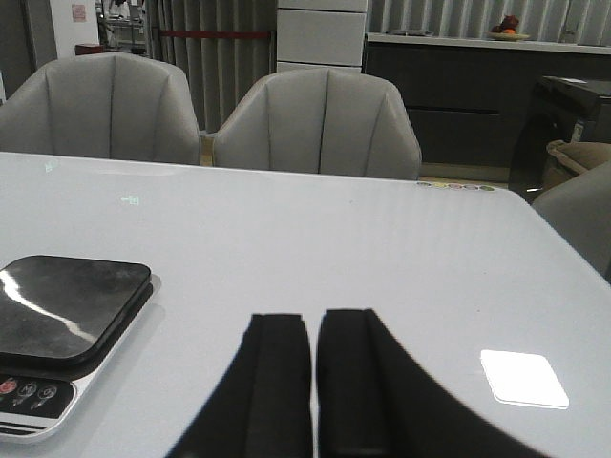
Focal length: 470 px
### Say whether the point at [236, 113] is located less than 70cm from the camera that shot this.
No

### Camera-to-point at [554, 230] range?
Around 69cm

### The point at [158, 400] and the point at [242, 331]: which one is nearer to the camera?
The point at [158, 400]

